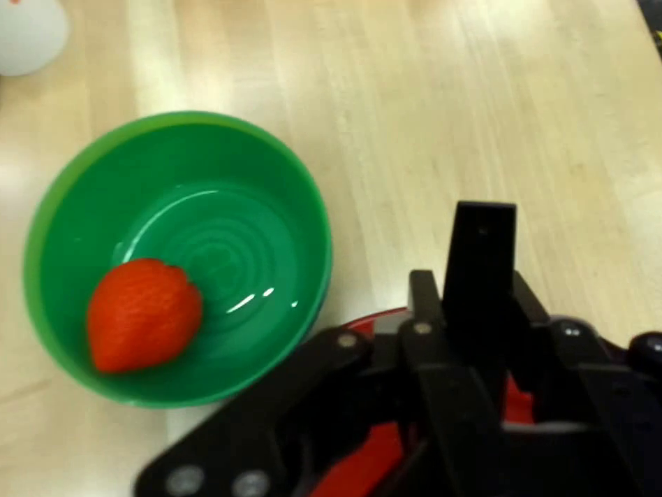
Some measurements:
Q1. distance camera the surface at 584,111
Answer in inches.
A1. 10.5 inches

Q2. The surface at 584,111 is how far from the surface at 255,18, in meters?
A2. 0.194 meters

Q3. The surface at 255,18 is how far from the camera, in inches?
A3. 12.0 inches

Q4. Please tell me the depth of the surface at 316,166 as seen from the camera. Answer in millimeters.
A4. 275 millimeters

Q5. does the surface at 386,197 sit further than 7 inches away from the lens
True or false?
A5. true

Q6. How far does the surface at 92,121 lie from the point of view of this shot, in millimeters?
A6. 297 millimeters

